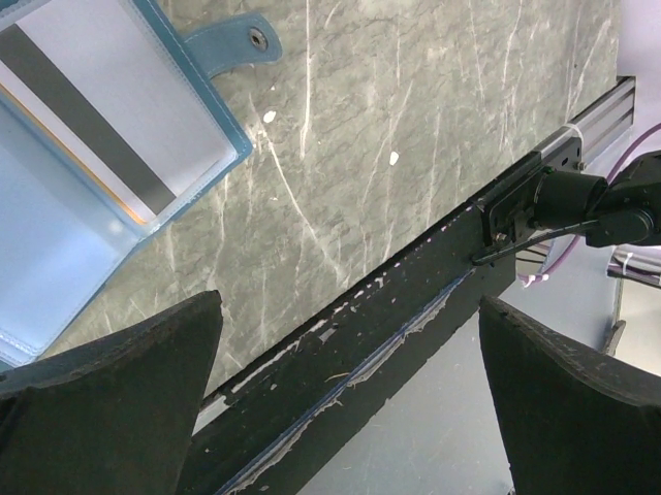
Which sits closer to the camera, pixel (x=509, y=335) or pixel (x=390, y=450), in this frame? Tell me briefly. Should be pixel (x=509, y=335).
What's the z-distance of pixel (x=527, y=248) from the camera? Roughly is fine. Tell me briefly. Around 44 cm.
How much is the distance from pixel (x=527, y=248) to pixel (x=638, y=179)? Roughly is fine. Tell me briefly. About 12 cm, straight-line.
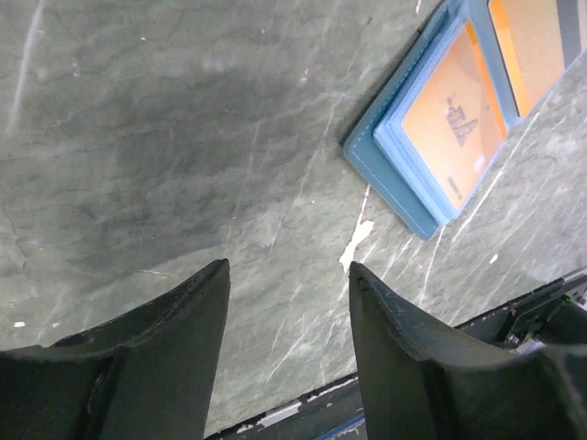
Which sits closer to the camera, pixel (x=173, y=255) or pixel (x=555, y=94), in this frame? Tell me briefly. Should be pixel (x=173, y=255).
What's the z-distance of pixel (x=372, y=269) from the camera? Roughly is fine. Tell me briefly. Around 24 cm.
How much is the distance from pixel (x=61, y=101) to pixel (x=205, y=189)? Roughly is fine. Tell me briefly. About 5 cm, straight-line.
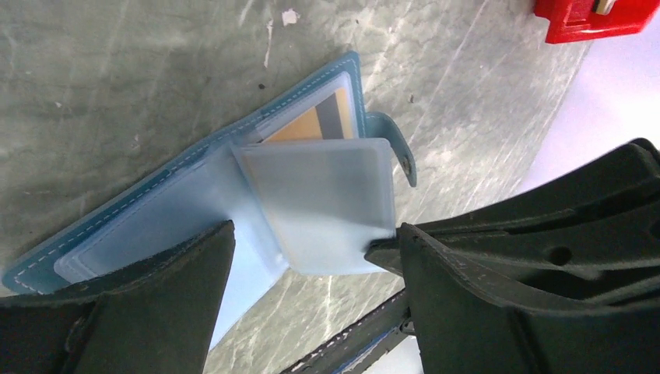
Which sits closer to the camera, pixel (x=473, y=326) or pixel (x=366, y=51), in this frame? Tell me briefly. Should be pixel (x=473, y=326).
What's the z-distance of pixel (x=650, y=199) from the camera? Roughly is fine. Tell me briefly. Around 13 cm.
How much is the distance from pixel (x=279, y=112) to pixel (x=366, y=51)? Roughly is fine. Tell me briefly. About 6 cm, straight-line.
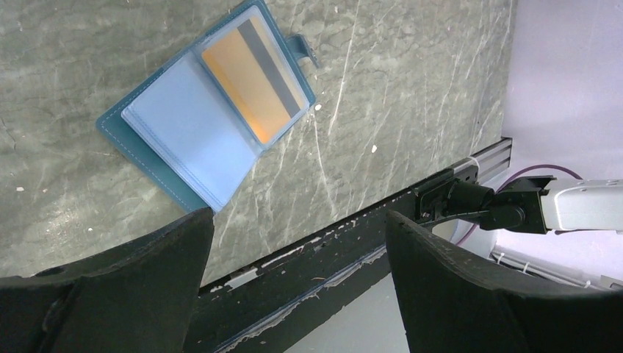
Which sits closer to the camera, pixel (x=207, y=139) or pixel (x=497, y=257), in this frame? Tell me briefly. Should be pixel (x=207, y=139).
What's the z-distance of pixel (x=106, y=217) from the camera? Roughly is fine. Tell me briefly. Around 21 cm.
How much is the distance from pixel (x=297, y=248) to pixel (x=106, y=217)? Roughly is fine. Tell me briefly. About 18 cm, straight-line.
